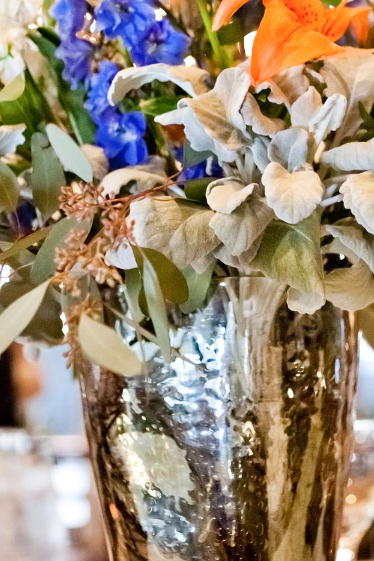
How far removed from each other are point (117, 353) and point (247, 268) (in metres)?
0.12

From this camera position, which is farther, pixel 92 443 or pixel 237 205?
pixel 92 443

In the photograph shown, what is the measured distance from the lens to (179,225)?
0.63 metres

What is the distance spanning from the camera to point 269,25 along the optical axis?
611mm

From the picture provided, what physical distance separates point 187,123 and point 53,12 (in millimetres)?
131

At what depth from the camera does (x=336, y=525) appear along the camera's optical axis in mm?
730

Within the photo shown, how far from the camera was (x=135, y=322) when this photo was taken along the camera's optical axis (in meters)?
0.67

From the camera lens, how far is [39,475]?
42cm

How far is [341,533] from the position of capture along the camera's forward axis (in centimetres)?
79

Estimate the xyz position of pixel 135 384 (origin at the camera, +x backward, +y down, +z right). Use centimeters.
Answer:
(-69, 5, -3)

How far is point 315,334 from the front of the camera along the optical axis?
694 mm

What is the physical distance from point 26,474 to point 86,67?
1.16ft

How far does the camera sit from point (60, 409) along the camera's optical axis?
24.4 feet

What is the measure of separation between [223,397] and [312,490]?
75mm

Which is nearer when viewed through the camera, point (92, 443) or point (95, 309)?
point (95, 309)

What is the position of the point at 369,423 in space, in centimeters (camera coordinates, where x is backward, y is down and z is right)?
(-116, 13, 16)

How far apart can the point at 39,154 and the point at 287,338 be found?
0.17 m

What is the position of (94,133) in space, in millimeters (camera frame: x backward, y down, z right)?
(-752, -86, -54)

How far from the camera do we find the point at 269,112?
678 mm

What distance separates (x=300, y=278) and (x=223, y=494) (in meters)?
0.13
